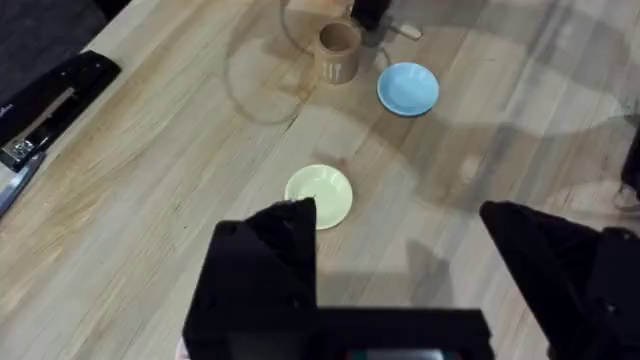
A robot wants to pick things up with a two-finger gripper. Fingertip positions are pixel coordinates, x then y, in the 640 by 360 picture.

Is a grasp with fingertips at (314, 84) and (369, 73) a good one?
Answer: No

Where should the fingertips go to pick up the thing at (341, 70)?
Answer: [[306, 51], [368, 54]]

